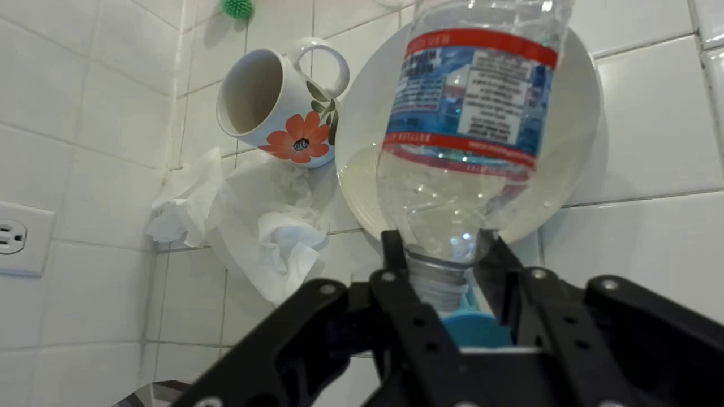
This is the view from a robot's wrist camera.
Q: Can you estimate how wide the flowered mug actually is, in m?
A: 0.107 m
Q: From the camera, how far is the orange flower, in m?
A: 0.375 m
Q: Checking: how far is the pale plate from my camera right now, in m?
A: 0.284 m
